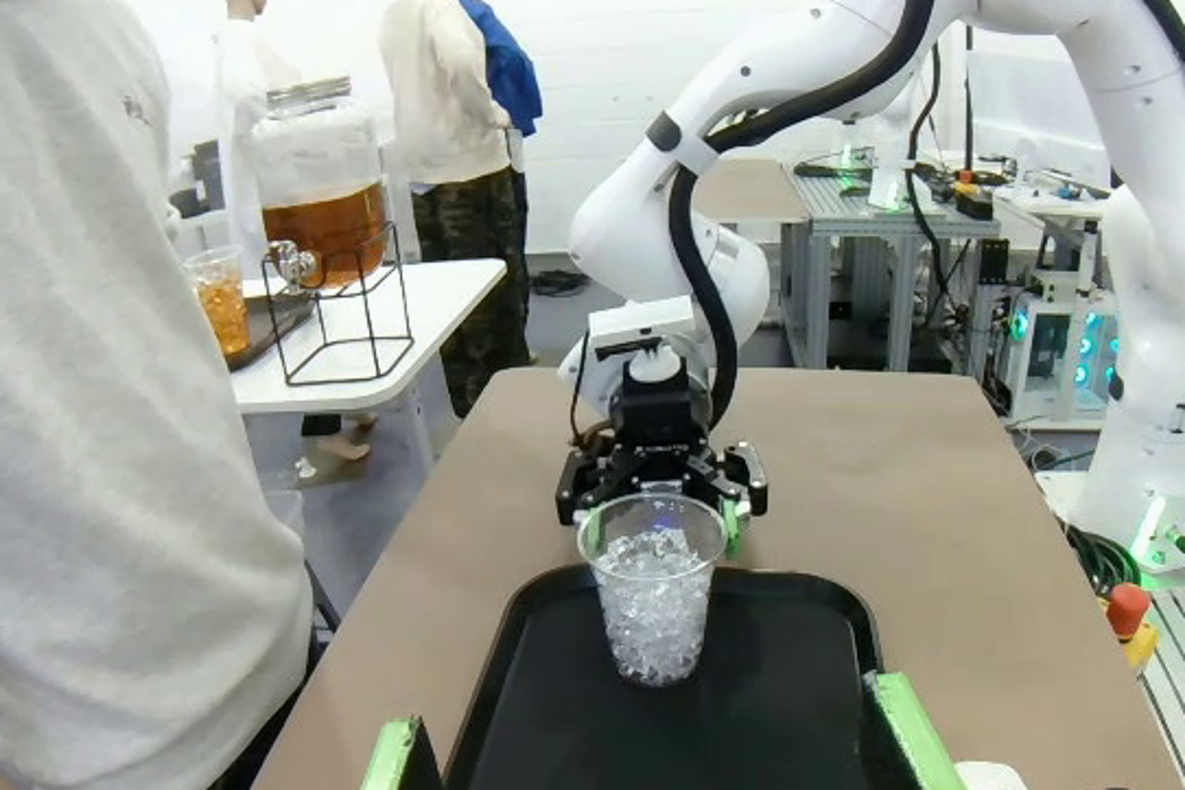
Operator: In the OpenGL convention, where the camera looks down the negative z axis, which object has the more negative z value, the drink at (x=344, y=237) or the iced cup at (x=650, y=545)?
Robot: The drink
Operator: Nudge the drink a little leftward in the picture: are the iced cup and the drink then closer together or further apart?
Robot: Further apart
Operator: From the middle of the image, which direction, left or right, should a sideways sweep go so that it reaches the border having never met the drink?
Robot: Right
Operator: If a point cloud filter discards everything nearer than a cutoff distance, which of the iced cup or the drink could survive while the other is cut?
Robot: The drink
